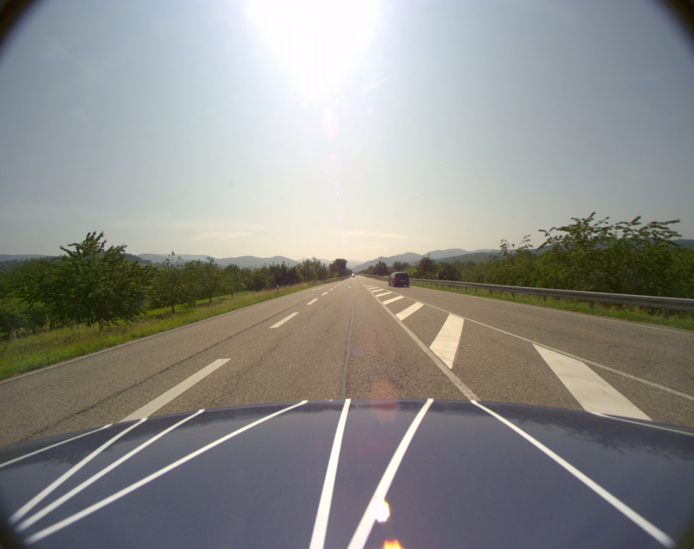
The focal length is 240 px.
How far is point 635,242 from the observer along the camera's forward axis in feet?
45.4

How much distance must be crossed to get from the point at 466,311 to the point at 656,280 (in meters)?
12.5

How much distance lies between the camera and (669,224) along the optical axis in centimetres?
1320

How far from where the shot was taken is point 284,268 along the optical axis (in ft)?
256

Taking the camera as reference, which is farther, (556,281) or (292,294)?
(292,294)

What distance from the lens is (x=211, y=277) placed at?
35.4 metres

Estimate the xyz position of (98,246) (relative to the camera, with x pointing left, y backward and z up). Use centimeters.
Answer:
(1964, -1916, 241)

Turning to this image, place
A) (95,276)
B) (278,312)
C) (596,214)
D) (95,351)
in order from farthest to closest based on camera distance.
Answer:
1. (95,276)
2. (596,214)
3. (278,312)
4. (95,351)

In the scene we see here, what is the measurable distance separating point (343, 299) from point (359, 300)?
1.51 meters

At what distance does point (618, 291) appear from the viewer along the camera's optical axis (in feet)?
48.1

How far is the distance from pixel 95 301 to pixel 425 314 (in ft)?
69.8

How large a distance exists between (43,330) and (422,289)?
33.7 metres

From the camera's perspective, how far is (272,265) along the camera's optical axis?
78.6 metres

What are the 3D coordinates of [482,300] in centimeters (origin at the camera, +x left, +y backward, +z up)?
(-757, -1373, -130)

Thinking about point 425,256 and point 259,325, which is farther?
point 425,256

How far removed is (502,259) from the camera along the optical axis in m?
23.0

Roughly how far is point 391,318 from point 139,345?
7.95 m

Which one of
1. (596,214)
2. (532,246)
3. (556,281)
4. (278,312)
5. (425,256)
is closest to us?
(278,312)

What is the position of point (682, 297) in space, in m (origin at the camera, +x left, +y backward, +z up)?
(-18.94, -13.82, -1.16)

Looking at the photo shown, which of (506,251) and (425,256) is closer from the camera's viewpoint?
(506,251)

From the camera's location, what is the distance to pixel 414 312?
10.3 m

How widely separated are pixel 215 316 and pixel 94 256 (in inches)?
521

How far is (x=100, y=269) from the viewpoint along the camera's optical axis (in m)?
16.8
